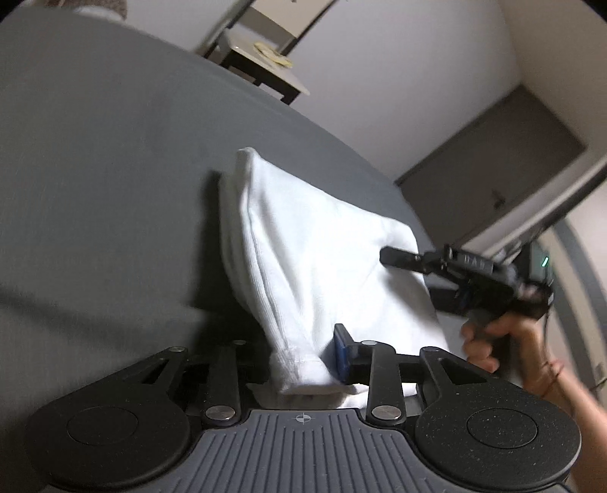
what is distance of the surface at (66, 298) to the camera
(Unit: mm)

It's roughly 101 millimetres from the lens.

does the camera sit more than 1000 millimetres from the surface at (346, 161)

No

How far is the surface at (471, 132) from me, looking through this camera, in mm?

Looks like 2114 millimetres.

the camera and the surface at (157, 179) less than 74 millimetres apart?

No

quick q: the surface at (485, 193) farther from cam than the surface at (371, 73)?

Yes

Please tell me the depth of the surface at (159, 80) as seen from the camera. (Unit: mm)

Approximately 254 millimetres.

